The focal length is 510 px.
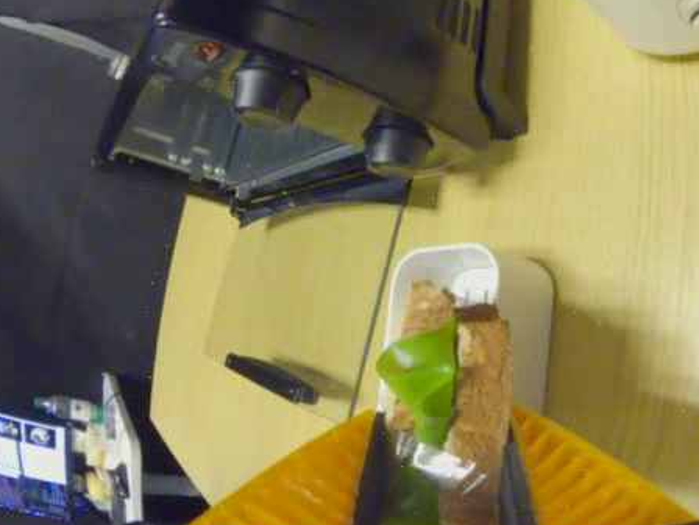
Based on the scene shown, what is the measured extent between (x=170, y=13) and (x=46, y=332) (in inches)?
56.16

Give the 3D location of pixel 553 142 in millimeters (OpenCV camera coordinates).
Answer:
(105, -69, 239)

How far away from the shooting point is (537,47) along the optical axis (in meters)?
0.259

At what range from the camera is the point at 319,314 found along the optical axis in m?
0.400

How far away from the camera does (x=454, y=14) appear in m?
0.230

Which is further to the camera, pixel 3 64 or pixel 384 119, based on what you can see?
pixel 3 64

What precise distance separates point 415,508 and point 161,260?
133.6 centimetres

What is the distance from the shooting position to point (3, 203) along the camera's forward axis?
44.52 inches

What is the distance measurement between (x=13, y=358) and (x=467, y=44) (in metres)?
1.579

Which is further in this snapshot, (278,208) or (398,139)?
(278,208)

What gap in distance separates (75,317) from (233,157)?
1103 mm

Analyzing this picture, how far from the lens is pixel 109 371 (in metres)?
1.400

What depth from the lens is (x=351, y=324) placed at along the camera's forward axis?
14.13 inches

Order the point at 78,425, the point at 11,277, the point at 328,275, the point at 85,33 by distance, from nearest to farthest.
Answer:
the point at 328,275
the point at 85,33
the point at 11,277
the point at 78,425

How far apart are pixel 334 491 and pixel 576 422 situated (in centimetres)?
14.0

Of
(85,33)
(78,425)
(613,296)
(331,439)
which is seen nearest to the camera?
(331,439)

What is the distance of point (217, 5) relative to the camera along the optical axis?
168mm

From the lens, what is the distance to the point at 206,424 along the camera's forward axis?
1.953 feet

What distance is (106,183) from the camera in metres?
1.230

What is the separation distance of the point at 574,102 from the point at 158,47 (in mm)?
205

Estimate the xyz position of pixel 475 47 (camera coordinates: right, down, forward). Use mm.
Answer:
(64, -128, 238)

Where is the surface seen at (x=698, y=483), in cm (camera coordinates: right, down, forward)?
(12.7, 10.2, 14.1)

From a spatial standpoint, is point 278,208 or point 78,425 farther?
point 78,425
